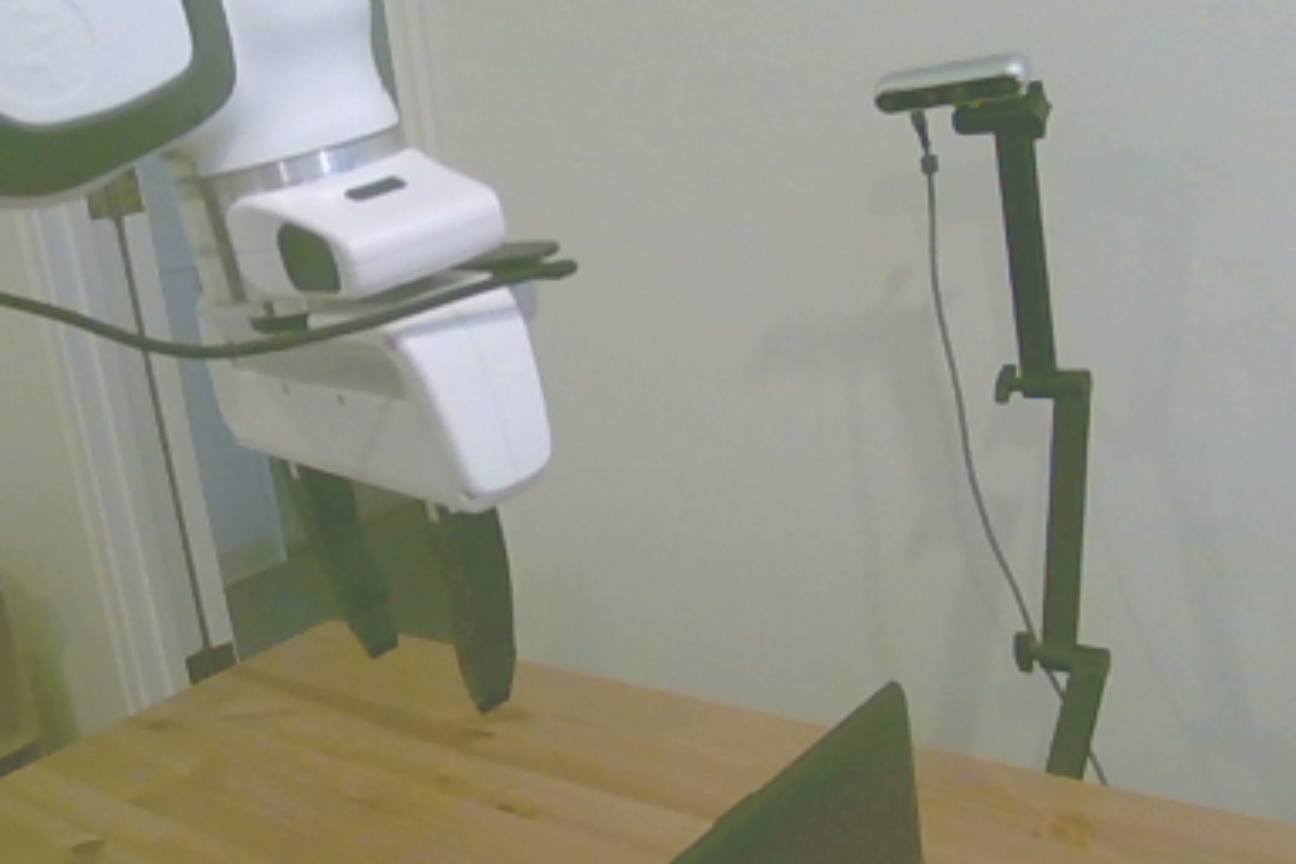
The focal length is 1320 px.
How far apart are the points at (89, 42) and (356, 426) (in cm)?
16.3
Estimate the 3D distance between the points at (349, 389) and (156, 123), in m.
0.118
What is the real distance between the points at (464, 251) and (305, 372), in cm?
10.3
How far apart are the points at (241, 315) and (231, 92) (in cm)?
12.2
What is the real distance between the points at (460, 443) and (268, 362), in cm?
13.9
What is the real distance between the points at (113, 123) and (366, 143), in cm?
9.2
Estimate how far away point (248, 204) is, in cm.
45.1
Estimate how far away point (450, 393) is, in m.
0.430
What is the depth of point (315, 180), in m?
0.452
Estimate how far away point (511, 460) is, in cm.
44.5
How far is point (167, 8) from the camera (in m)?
0.405
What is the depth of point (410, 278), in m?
0.431
